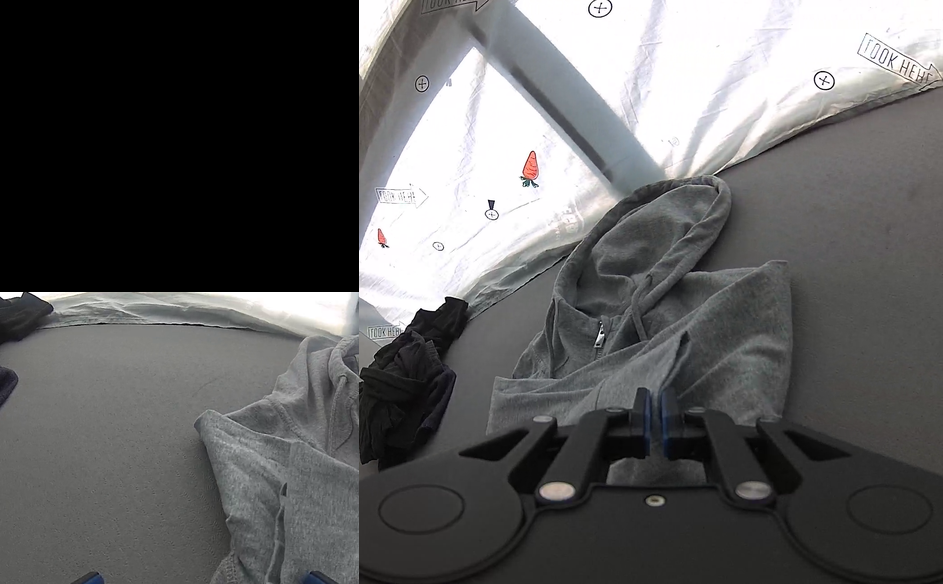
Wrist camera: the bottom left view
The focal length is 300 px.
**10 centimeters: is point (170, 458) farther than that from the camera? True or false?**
true

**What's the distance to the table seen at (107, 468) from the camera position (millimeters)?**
247 millimeters

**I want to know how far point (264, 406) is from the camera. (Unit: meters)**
0.258 meters

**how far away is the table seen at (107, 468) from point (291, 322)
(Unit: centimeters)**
35.5 centimeters

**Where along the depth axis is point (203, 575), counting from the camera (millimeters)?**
174 millimeters

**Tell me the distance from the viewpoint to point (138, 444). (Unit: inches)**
10.4 inches

